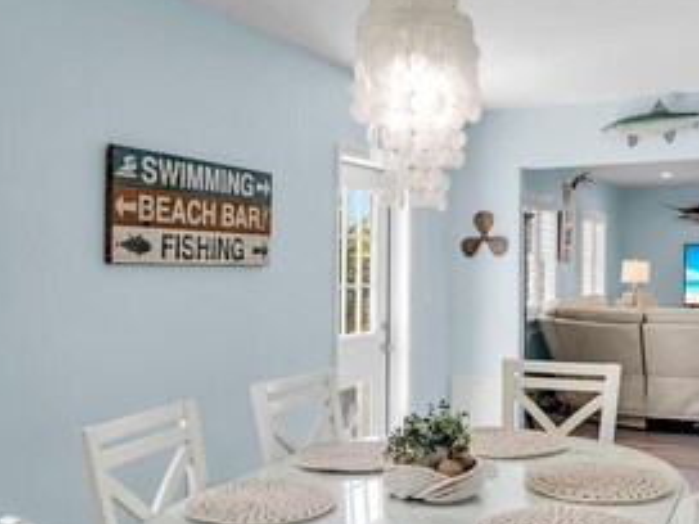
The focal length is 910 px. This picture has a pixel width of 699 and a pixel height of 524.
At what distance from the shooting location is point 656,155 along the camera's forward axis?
18.5 ft

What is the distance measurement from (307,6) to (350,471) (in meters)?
2.18

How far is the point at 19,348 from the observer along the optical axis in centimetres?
307

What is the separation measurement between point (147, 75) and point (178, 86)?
19 centimetres

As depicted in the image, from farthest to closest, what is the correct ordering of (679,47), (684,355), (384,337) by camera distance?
(684,355)
(384,337)
(679,47)

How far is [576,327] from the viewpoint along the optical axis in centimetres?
729

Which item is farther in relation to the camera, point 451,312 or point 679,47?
point 451,312

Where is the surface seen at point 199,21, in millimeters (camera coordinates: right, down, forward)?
(-635, -1028, 3906)

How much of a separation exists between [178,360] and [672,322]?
174 inches

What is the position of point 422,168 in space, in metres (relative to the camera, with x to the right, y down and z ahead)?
(0.19, -0.25, 2.36)

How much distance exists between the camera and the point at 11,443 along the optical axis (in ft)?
9.99

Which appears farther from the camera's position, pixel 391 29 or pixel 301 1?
pixel 301 1

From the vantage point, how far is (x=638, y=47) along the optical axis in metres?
4.41

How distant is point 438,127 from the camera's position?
2.31m

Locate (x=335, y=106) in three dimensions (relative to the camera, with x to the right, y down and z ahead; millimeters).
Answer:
(-70, -853, 4963)

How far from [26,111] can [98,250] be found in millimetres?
569

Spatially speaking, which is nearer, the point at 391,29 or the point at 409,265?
the point at 391,29

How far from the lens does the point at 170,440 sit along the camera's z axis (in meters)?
2.46

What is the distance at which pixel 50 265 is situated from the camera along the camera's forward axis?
3.18 meters

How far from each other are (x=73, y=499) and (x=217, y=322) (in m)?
1.02

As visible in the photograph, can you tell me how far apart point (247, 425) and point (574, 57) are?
247cm

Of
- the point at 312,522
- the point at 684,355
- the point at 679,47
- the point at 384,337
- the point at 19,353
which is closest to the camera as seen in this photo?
the point at 312,522

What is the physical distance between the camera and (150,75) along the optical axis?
363cm
